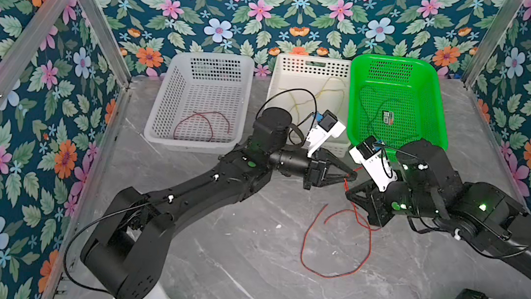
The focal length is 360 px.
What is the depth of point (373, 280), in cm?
82.5
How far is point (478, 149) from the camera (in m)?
1.05
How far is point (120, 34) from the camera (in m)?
1.13
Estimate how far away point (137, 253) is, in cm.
45.0
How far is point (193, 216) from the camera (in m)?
0.53
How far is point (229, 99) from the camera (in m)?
1.16
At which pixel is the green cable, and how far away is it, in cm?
(369, 119), 110.5 cm
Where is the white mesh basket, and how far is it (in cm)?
(203, 100), 115.6 cm
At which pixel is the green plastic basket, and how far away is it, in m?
(397, 100), 1.158 m
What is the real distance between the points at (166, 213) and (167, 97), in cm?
64.0
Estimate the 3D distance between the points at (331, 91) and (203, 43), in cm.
44.4
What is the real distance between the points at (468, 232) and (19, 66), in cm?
86.4
